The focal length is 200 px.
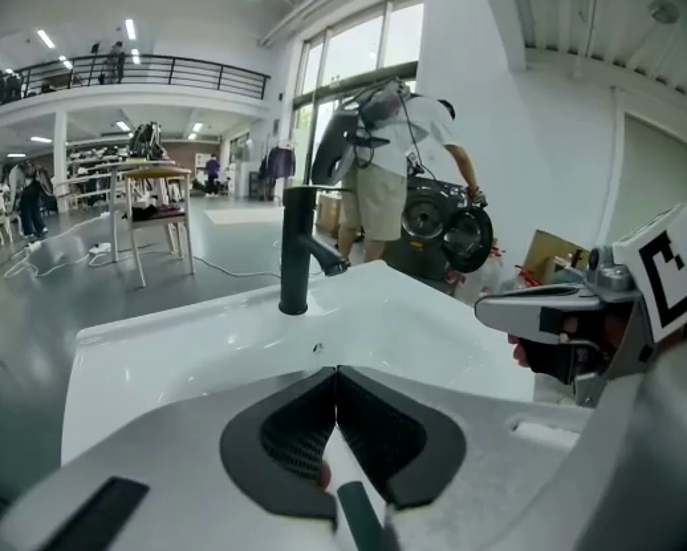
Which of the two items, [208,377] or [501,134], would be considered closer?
[208,377]

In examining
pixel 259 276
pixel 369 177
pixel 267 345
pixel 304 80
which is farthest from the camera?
pixel 304 80

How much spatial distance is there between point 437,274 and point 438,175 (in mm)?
1188

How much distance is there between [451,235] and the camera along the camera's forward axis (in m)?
1.50

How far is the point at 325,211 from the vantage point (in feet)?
8.93

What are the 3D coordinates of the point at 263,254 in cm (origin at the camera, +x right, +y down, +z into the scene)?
(-69.3, -18.0, 165.5)

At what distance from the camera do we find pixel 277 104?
11.881ft

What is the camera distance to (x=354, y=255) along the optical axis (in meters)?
2.10

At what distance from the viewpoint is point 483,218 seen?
127.6 cm

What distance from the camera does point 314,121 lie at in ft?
11.27

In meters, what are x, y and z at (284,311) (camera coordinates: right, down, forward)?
(-0.089, 0.055, 0.296)

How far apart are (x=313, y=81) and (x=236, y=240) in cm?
404.8

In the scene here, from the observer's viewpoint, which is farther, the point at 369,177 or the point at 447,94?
the point at 447,94

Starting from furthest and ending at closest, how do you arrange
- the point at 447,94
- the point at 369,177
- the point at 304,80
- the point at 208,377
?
1. the point at 304,80
2. the point at 447,94
3. the point at 369,177
4. the point at 208,377

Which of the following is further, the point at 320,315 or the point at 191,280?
the point at 191,280

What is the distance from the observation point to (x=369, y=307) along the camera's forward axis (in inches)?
13.95

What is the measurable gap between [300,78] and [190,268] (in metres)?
4.94

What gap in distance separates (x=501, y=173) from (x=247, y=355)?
2.46m

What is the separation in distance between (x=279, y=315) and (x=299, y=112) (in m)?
5.12

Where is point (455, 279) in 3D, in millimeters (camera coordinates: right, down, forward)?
(1007, 43, 1686)

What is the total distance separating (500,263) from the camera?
140.3cm

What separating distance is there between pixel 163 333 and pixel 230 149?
636.3 cm

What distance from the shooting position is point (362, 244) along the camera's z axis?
245.6cm
